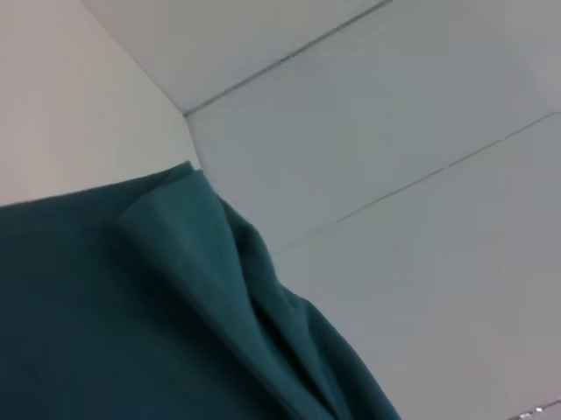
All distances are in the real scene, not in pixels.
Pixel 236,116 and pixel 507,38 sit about 520 millimetres from each other.
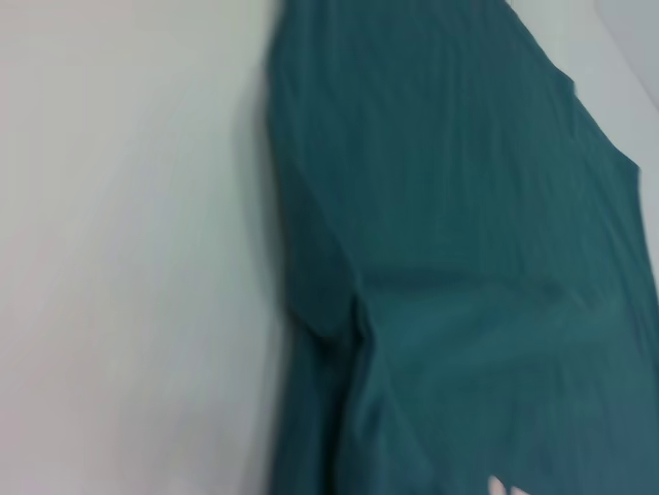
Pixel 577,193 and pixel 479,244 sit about 231 millimetres from each other.
